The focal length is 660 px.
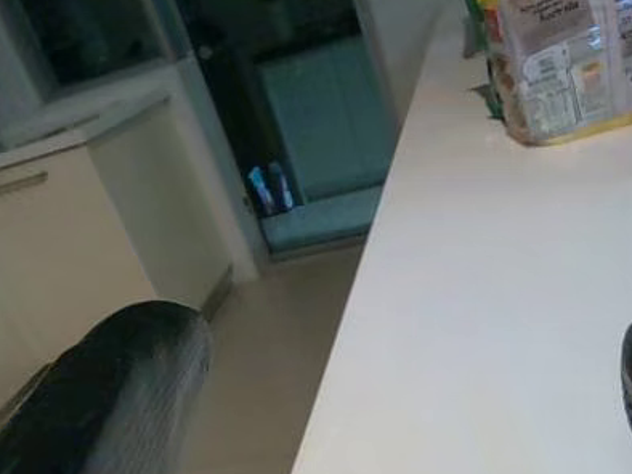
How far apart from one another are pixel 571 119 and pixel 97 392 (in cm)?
43.1

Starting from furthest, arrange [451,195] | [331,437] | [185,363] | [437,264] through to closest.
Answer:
[451,195], [437,264], [331,437], [185,363]

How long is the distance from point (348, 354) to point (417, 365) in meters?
0.036

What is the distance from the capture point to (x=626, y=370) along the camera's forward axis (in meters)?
0.095

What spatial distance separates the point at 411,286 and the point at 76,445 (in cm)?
26.9

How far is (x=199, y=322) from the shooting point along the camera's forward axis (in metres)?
0.102

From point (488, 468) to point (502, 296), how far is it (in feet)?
0.355

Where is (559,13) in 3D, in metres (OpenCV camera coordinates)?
(0.157, -0.143, 0.417)

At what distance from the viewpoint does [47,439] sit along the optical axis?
66 millimetres

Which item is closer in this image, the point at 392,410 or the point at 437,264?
the point at 392,410

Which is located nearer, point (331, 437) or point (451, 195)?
point (331, 437)

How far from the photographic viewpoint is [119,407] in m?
0.072

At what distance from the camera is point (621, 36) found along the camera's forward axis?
0.416 m

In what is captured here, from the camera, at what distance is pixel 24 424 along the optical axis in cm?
6.9

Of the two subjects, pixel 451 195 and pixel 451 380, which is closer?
pixel 451 380

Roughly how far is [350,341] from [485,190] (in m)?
0.172

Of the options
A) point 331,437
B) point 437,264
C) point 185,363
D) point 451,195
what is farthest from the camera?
point 451,195

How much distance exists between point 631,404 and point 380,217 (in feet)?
1.112

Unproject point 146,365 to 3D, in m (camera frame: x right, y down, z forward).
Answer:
(-0.021, 0.016, 0.082)

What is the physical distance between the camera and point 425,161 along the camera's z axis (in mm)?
506

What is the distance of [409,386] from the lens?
0.247 metres

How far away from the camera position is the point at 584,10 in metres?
0.414

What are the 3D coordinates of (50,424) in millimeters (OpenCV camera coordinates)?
(-28, 20, 68)
